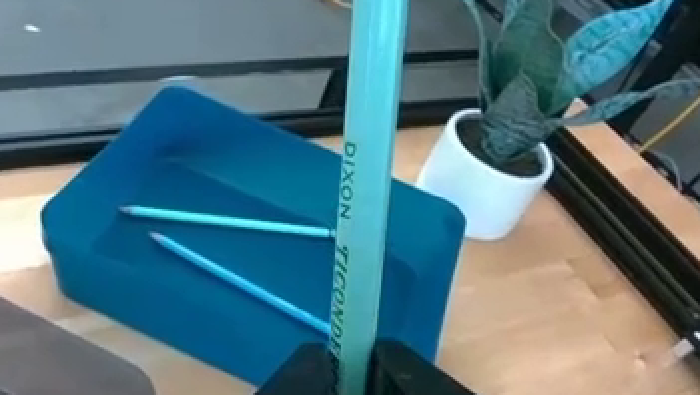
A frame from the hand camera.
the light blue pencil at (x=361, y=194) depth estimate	0.09 meters.
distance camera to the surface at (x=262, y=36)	2.57 meters.
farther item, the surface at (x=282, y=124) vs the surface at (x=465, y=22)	The surface at (x=465, y=22).
